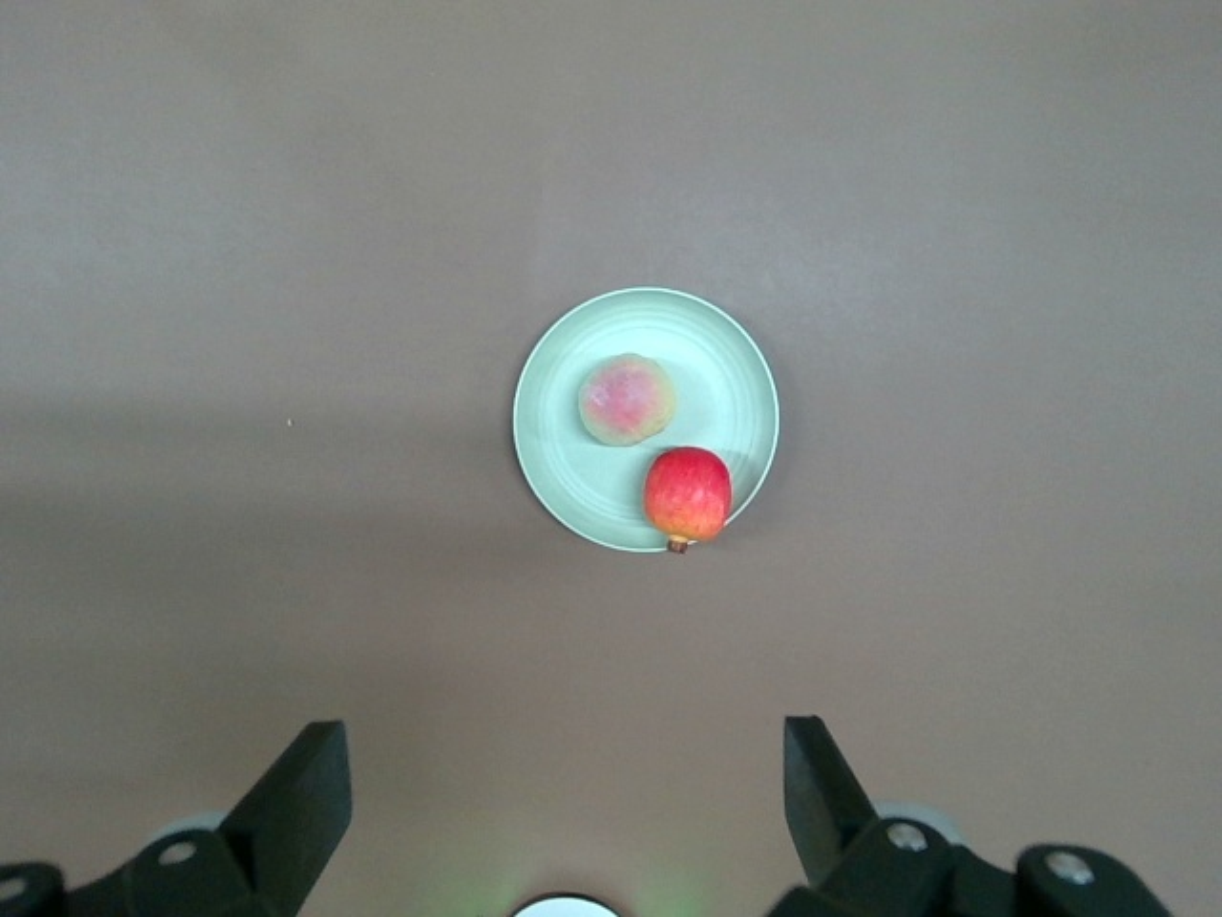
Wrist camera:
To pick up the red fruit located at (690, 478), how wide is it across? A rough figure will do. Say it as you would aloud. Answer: seven centimetres
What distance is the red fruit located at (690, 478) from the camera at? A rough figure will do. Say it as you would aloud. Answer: fifty-eight centimetres
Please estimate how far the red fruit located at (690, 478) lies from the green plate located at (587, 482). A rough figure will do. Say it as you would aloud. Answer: eleven centimetres
